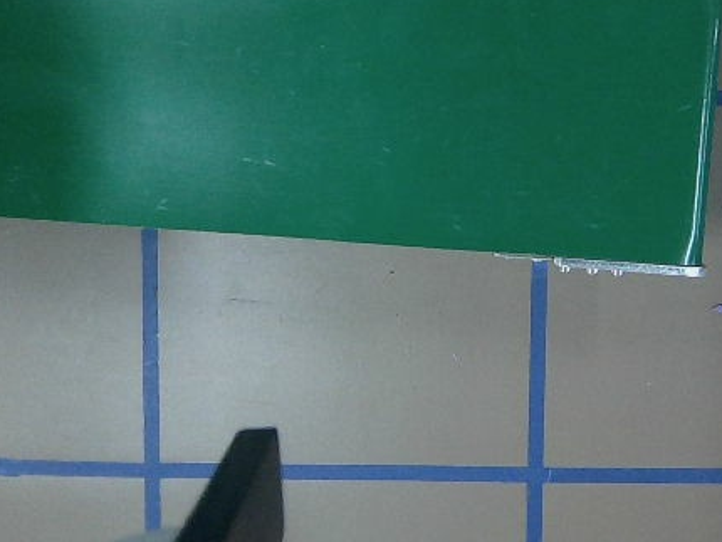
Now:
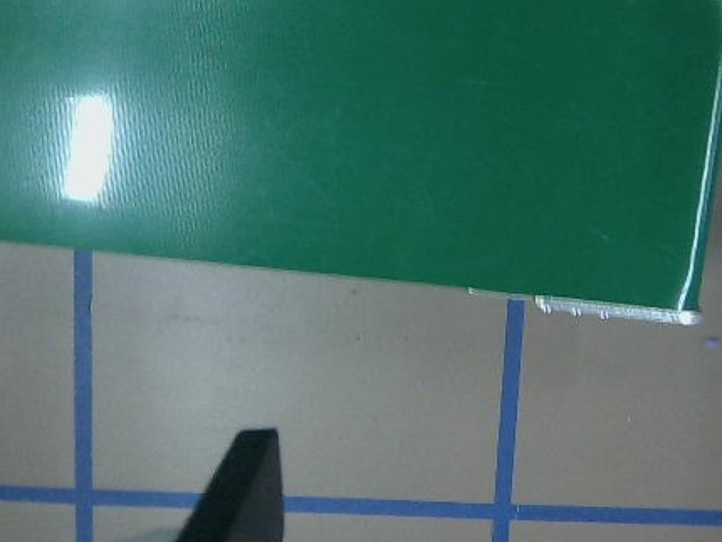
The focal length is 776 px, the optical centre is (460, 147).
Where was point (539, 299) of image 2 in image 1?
[558, 259]
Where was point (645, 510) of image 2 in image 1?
[669, 471]
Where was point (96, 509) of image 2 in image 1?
[163, 481]
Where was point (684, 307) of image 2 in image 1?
[689, 263]
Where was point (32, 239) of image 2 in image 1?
[112, 221]
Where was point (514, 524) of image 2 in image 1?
[547, 487]
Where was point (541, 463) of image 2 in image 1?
[569, 428]
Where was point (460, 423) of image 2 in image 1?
[493, 391]
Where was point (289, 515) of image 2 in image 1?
[339, 483]
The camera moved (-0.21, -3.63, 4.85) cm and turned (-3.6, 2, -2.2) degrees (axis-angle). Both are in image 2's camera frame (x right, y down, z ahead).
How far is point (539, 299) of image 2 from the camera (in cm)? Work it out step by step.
In image 1: (558, 259)
Lens distortion: small
Corrected for the turn = (558, 259) rotated by (3.6, -2, 2.2) degrees = (527, 212)
Parallax in y = 212 - 299 = -87 px
Pixels from centre = 212 - 147 = 65 px
Depth = (focal length * move down - pixels from centre * move ahead) / parallax = (776 * (-3.63) - 65 * 4.85) / (-87) = (-2816.88 - 315.25) / (-87) = -3132.13 / (-87) = 36.0 cm
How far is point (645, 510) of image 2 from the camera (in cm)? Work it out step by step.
In image 1: (669, 471)
Lens distortion: small
Corrected for the turn = (669, 471) rotated by (3.6, -2, 2.2) degrees = (624, 420)
Parallax in y = 420 - 510 = -90 px
Pixels from centre = 420 - 147 = 273 px
Depth = (focal length * move down - pixels from centre * move ahead) / parallax = (776 * (-3.63) - 273 * 4.85) / (-90) = (-2816.88 - 1324.05) / (-90) = -4140.93 / (-90) = 46.0 cm
